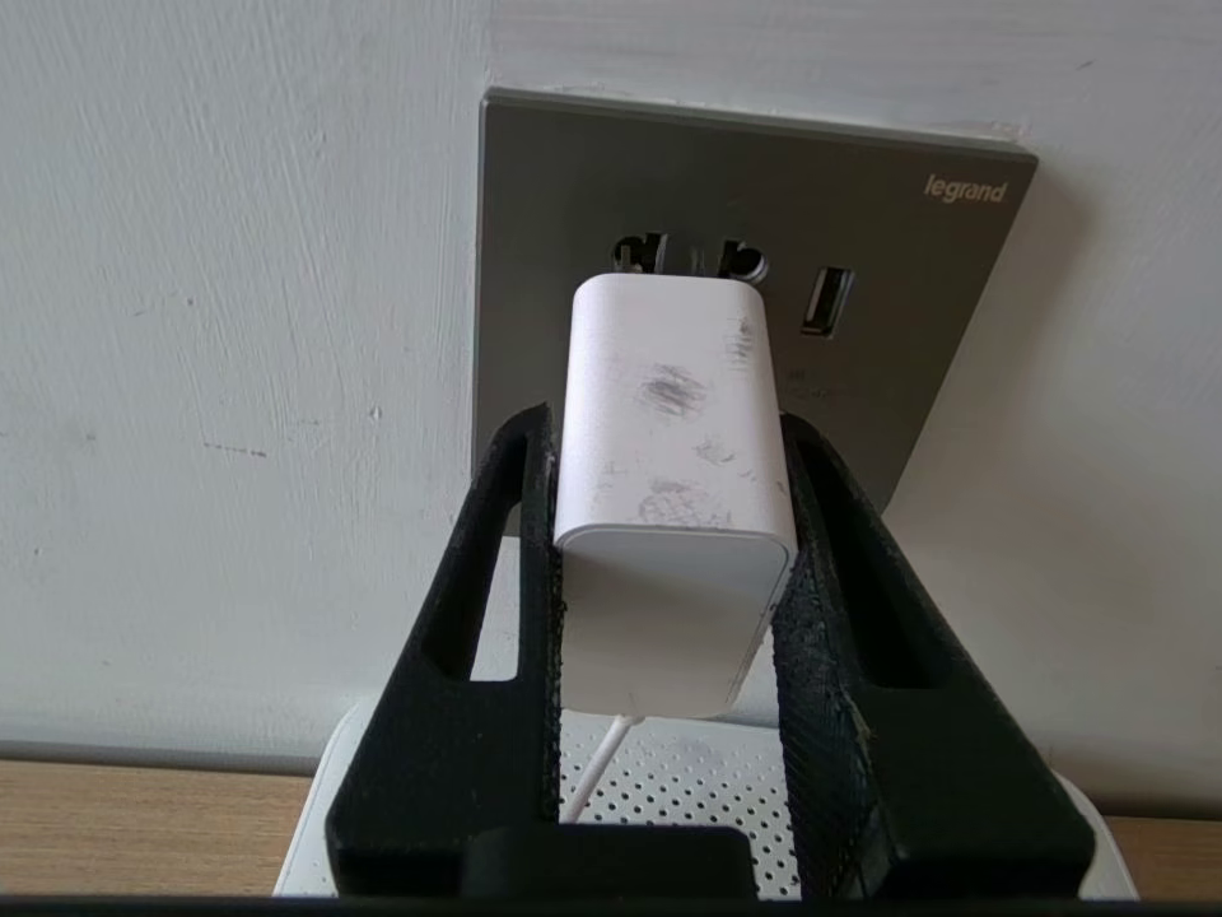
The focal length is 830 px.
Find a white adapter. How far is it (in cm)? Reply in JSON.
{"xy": [666, 434], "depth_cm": 10.3}
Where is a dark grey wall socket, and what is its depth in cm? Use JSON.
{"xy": [917, 292], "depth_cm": 13.8}
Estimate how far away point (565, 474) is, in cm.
10.2
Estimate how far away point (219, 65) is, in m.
0.12
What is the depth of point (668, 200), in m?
0.13
